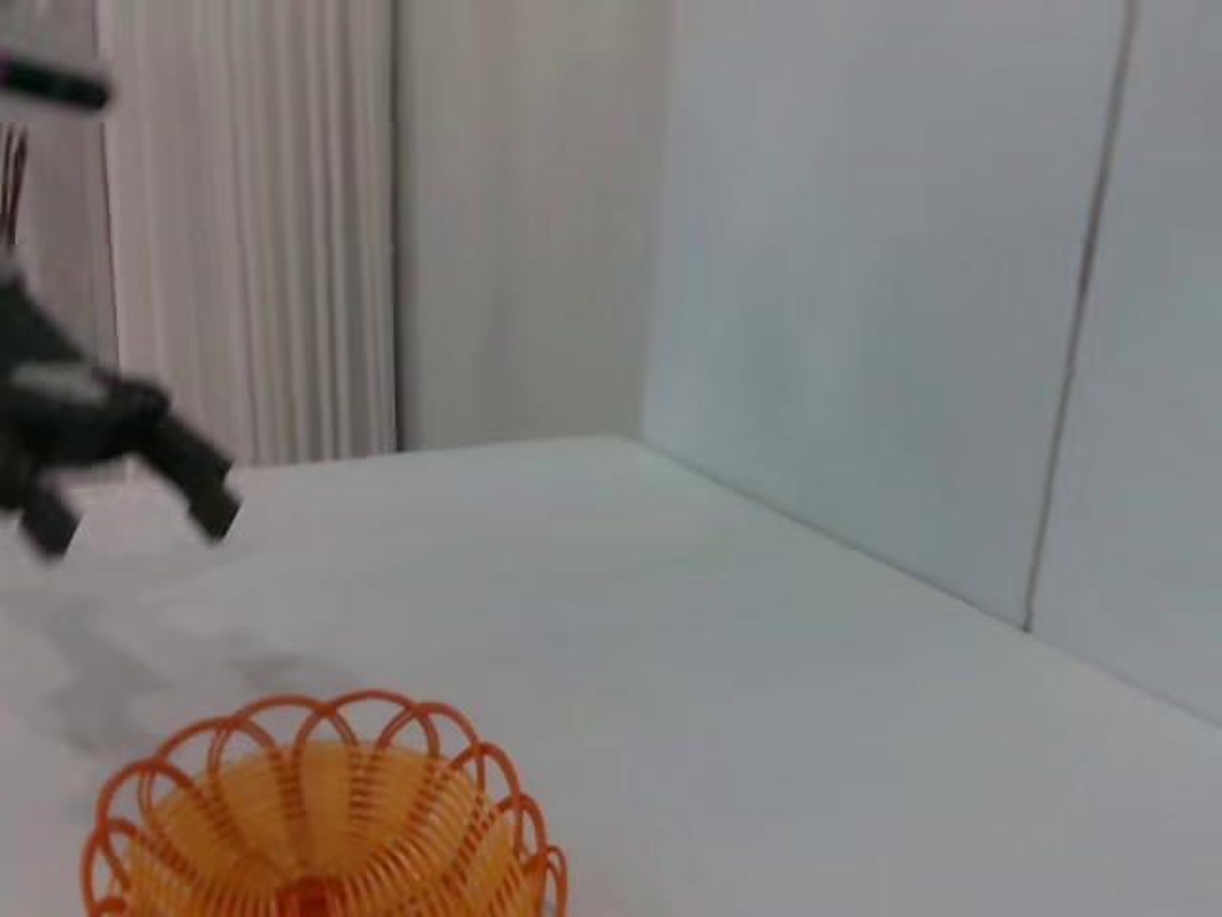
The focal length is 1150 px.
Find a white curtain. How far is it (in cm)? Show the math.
Pixel: (251, 213)
Opposite edges: (113, 232), (390, 230)
Size in the image = sqrt((390 - 113)^2 + (232 - 230)^2) = 277 px
Actual size ≈ 37.5 cm
Distance from the camera = focal length * actual size / size in the image = 1150 * 37.5 / 277 = 155.7 cm
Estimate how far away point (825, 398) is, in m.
0.727
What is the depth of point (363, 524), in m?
0.717
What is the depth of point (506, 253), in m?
1.397
